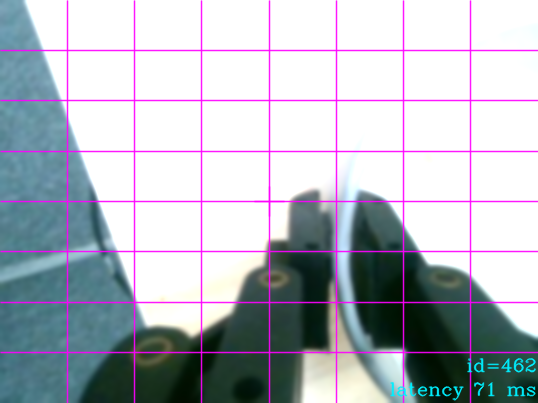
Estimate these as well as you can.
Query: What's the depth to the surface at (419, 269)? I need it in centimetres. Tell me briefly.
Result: Roughly 7.2 cm.
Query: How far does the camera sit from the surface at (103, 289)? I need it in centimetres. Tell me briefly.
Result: The camera is 88.5 cm from the surface at (103, 289).
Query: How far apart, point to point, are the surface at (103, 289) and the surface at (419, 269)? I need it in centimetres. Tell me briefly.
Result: Around 93.3 cm, point to point.
